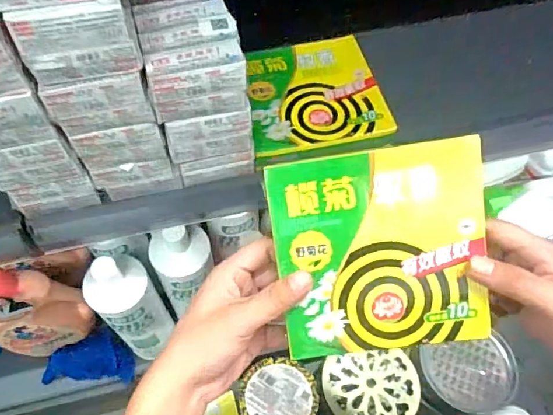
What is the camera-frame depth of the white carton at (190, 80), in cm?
33.5
